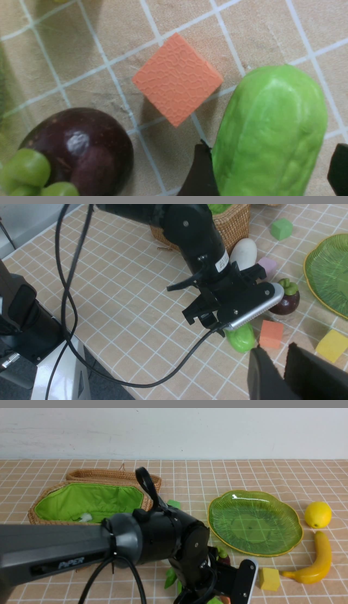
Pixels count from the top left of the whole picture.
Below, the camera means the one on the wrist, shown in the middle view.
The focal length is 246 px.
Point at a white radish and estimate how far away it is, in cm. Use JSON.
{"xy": [244, 253], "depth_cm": 54.4}
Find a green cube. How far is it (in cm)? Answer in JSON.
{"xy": [281, 228], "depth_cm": 59.5}
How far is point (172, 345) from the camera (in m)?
0.505
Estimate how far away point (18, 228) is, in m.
0.951
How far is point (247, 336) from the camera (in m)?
0.441
